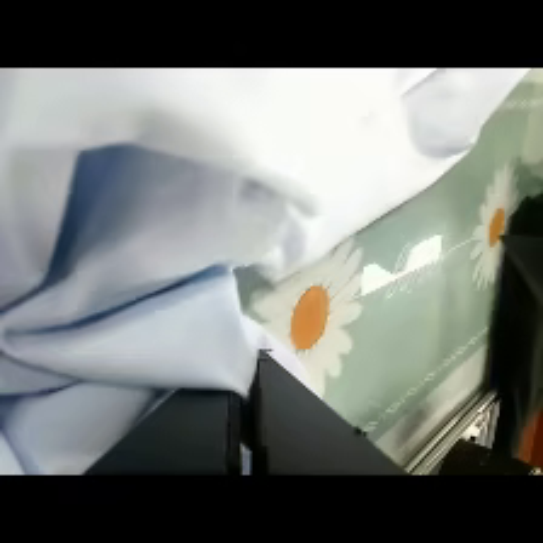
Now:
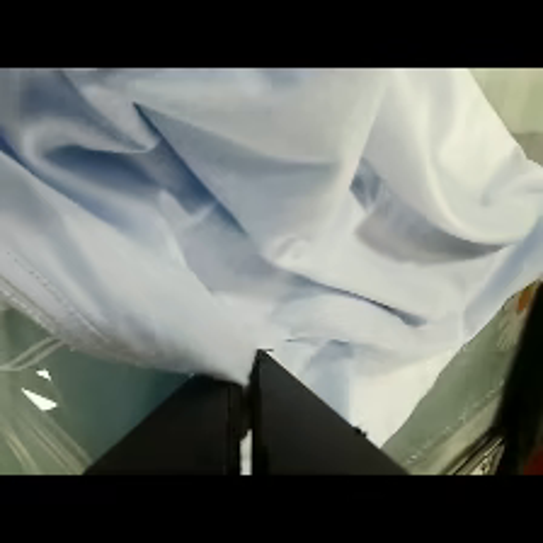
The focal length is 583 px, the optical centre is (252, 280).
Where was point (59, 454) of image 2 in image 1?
out of view
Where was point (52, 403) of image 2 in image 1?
out of view
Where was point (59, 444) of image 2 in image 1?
out of view
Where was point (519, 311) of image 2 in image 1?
[492, 243]
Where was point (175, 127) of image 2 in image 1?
out of view
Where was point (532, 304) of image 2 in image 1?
[506, 236]
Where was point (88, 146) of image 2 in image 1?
out of view
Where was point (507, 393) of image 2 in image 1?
[494, 344]
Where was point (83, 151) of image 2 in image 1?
out of view
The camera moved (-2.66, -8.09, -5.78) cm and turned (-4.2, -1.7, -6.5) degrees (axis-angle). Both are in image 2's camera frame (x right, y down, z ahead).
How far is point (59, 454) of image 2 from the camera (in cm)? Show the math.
Match in image 1: out of view, so can't triangulate
Depth ≈ 22.0 cm
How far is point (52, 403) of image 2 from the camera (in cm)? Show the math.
Match in image 1: out of view, so can't triangulate
Depth ≈ 20.9 cm
